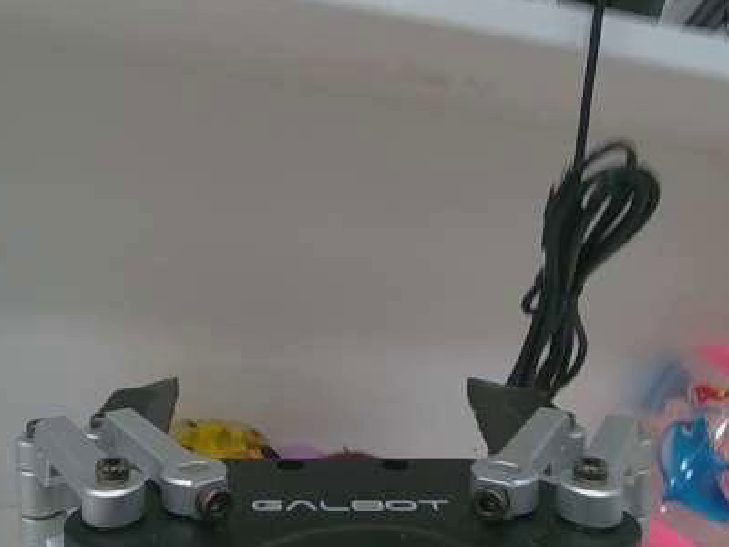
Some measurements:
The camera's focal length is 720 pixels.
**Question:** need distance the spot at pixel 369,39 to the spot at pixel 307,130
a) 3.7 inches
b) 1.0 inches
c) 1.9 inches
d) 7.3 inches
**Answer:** d

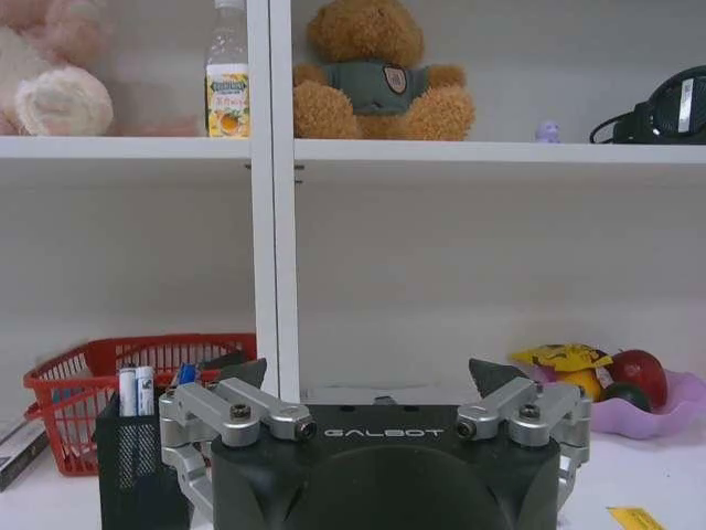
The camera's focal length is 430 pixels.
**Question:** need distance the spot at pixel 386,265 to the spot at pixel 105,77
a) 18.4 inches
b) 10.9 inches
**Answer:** a

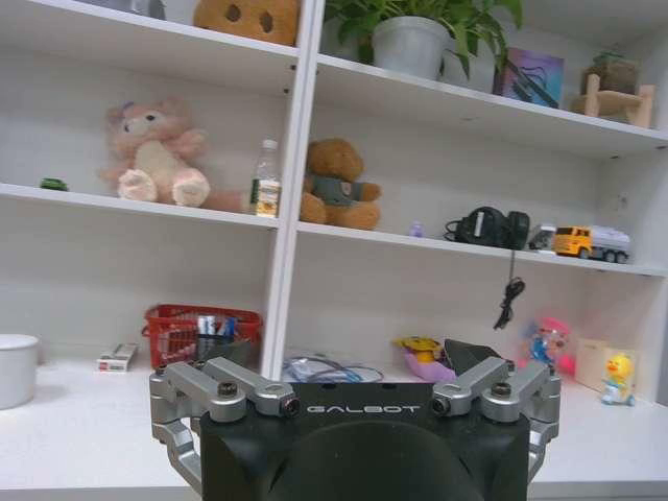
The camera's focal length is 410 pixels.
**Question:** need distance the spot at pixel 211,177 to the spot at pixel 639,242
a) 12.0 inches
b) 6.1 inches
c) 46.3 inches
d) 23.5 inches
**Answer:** c

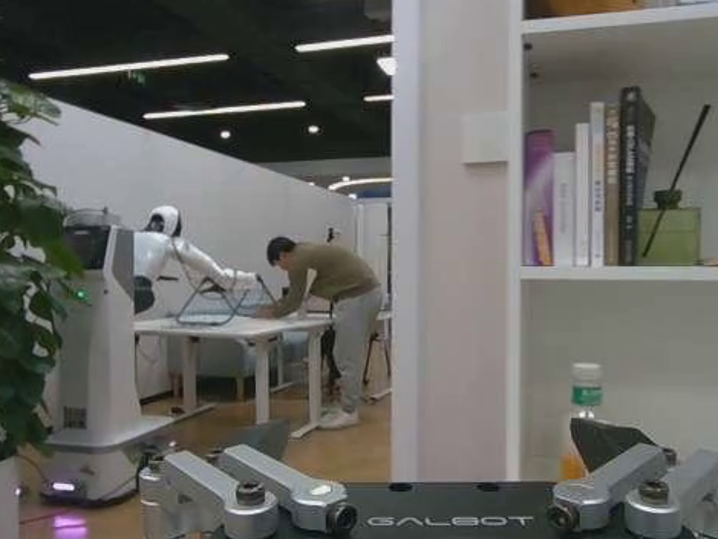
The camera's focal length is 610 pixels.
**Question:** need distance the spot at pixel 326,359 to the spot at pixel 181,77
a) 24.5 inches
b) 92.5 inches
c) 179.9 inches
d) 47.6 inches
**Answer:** c

